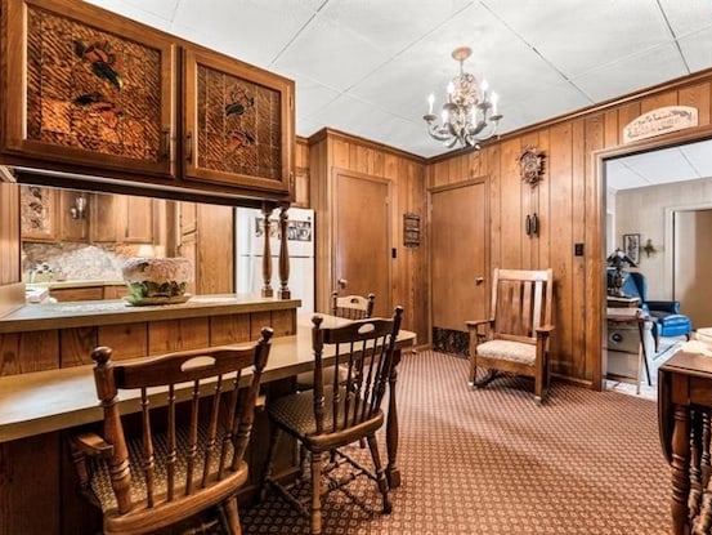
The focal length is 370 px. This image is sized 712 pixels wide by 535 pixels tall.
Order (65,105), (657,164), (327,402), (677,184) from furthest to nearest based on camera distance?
(677,184) → (657,164) → (327,402) → (65,105)

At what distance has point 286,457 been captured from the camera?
2.01 m

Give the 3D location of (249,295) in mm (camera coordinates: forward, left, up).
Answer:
(2204, 631, -169)

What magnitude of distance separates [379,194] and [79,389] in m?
3.77

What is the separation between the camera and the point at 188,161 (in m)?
1.64

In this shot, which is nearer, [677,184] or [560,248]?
[560,248]

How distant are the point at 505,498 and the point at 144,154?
7.63ft

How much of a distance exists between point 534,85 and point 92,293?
4488 millimetres

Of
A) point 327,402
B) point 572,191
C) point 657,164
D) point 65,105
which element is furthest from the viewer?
point 657,164

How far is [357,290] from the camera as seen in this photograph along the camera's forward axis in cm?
430

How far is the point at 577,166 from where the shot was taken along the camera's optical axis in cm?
348

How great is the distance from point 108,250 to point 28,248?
0.65 m

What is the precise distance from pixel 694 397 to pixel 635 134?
2681mm

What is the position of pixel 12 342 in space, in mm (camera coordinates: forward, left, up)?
(1309, 1179, -257)

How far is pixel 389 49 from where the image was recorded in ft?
8.32

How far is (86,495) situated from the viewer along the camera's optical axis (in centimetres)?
117

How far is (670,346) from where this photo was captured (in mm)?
5118

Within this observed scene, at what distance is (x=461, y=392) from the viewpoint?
332 cm

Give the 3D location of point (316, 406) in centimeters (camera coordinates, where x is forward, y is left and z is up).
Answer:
(146, 16, -55)

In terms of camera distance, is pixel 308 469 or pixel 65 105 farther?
pixel 308 469

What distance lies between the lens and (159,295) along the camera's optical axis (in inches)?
66.4

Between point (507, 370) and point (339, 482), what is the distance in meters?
1.98

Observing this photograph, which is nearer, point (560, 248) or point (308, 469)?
point (308, 469)
